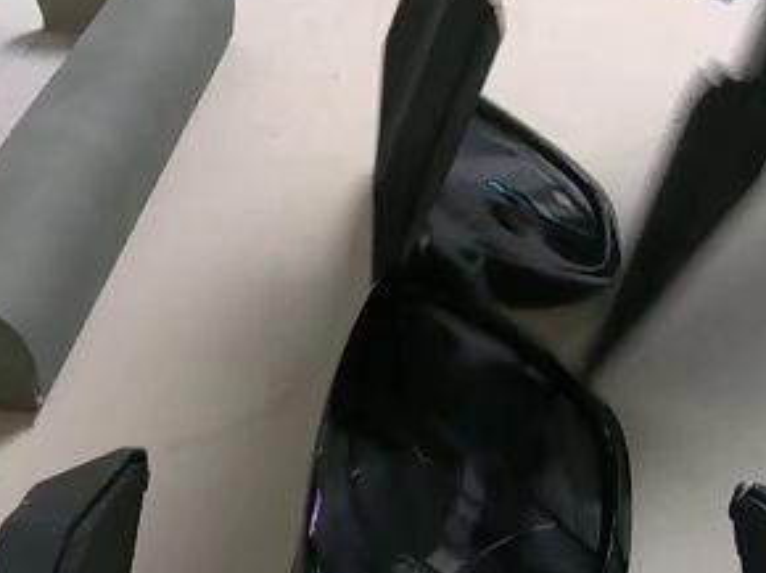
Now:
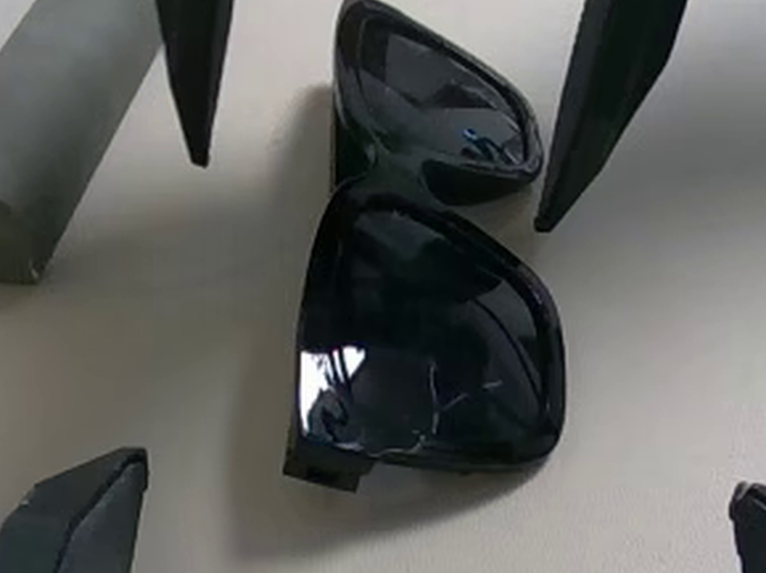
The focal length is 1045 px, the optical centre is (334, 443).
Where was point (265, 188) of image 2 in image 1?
[300, 295]
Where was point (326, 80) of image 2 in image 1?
[369, 164]
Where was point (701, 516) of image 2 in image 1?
out of view
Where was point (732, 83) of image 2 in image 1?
out of view
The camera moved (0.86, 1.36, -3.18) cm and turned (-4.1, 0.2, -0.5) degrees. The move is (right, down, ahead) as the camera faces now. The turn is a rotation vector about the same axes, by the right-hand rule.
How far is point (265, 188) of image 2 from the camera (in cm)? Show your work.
Match in image 1: (300, 295)
Lens distortion: small
With the camera's turn undone = (300, 295) rotated by (4.1, -0.2, 0.5) degrees = (298, 217)
Disparity in x = 298 − 265 = 33 px
Pixels from centre = 298 − 334 = -36 px
Depth = (focal length × move right − pixels from centre × move ahead) ÷ disparity = (1045 × 0.86 − (-36) × (-3.18)) ÷ 33 = (898.7 − 114.48) ÷ 33 = 784.22 ÷ 33 = 23.8 cm
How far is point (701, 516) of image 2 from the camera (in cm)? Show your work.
Match in image 1: out of view, so can't triangulate
Estimated depth ≈ 17.8 cm
